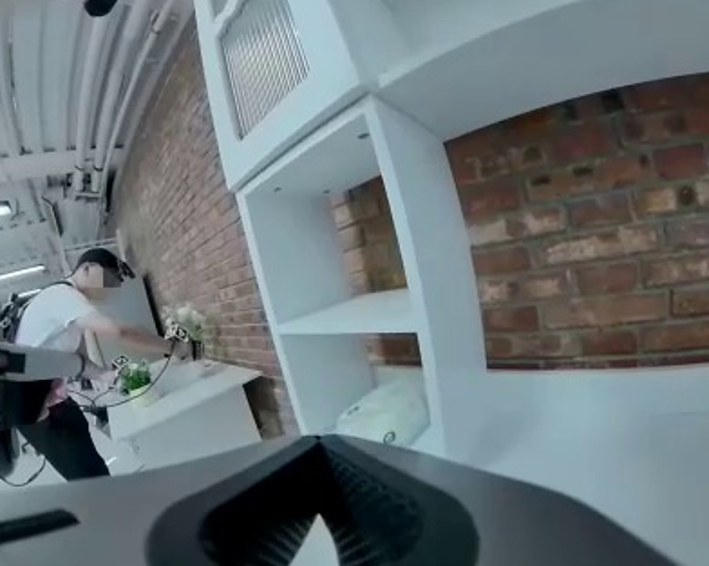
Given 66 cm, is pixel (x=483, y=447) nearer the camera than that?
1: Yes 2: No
1
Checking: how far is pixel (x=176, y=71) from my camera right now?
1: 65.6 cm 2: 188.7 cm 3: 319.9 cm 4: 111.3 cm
4
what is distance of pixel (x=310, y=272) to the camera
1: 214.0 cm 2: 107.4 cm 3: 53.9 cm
3
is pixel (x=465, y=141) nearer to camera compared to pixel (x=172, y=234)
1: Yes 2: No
1
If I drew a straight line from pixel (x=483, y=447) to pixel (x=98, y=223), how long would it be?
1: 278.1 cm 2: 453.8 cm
2
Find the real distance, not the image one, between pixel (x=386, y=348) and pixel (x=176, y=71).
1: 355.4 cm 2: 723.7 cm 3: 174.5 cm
3
